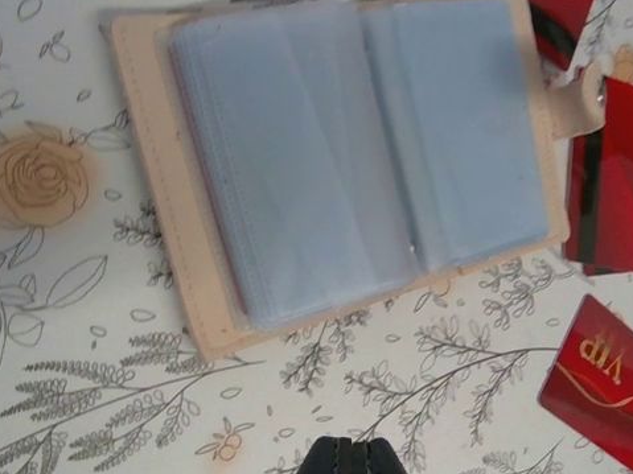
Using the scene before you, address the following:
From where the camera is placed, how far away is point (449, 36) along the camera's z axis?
0.695 feet

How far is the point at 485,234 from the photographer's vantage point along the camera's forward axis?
0.702ft

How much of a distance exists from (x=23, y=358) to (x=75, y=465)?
0.034 meters

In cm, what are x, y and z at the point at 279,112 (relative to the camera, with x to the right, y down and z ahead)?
(-1.1, -3.8, 17.9)

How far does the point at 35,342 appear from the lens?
163 millimetres

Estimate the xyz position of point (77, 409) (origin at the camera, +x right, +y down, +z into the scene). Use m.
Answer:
(-0.069, 0.050, 0.166)

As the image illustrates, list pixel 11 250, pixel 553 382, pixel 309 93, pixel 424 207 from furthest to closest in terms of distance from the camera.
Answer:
1. pixel 553 382
2. pixel 424 207
3. pixel 309 93
4. pixel 11 250

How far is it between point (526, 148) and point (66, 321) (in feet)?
0.578

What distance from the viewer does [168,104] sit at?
0.570 ft

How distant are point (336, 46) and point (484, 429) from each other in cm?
15.2

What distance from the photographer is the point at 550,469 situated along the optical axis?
228 mm

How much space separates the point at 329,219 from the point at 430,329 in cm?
6.2

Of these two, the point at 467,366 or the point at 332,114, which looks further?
the point at 467,366

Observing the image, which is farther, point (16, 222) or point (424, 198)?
point (424, 198)

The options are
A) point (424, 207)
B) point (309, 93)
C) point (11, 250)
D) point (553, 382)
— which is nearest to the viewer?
point (11, 250)

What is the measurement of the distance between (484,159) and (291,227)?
3.33 inches

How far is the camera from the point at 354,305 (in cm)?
18.9

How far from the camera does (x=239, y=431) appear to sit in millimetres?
183

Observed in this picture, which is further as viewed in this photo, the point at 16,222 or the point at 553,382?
the point at 553,382

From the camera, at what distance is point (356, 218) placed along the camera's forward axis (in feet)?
0.610

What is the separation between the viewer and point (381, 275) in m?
0.188

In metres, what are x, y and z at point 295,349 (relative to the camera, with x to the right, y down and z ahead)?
(-0.007, 0.038, 0.191)

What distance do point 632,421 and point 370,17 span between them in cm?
20.7
